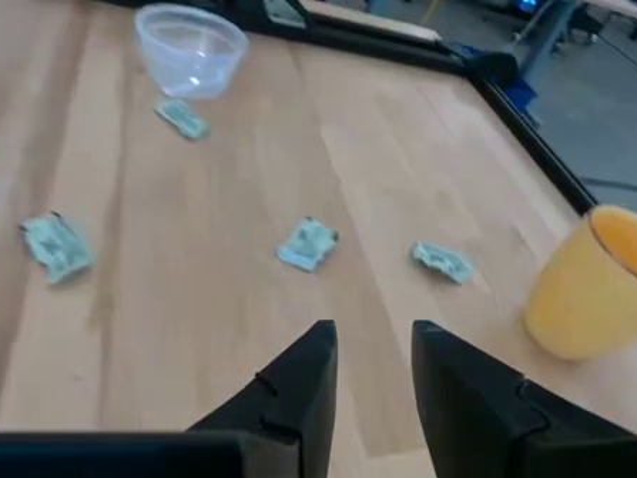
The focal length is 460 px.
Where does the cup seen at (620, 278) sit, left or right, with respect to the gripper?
Looks like right.

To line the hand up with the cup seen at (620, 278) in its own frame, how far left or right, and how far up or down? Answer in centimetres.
Move 17.7 cm to the right and 5.9 cm down.

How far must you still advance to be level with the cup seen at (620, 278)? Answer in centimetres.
17.6 cm or so.

